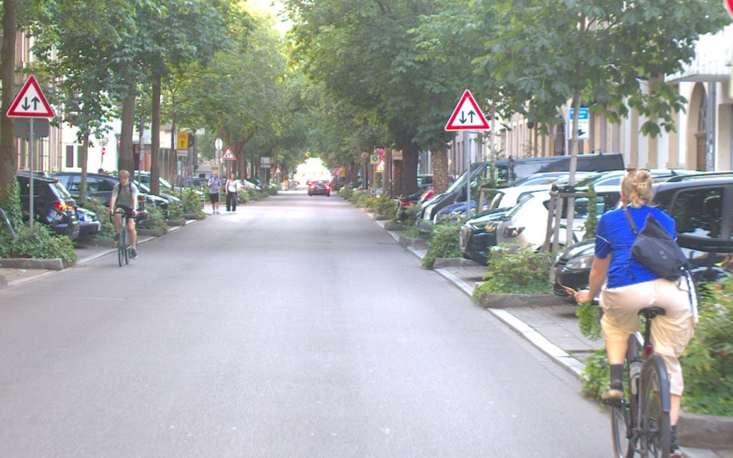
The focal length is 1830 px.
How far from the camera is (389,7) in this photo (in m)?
47.6

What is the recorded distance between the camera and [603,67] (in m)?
23.4

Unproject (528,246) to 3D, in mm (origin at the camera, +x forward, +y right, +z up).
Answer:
(24357, 2161, -235)

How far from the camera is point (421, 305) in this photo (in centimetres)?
2373

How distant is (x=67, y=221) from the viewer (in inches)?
1391

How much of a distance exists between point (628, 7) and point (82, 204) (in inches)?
612

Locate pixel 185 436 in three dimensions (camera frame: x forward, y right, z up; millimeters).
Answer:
(11167, -1095, -1253)

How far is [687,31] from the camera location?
2365 cm

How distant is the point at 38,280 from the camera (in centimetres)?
2762

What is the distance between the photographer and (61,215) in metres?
35.5

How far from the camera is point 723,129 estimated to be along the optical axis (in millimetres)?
43254

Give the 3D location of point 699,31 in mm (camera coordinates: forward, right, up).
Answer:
(23641, 4313, 2541)

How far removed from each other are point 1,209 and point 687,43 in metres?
14.5

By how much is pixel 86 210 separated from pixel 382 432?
2480 cm

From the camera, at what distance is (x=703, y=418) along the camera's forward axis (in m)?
9.14
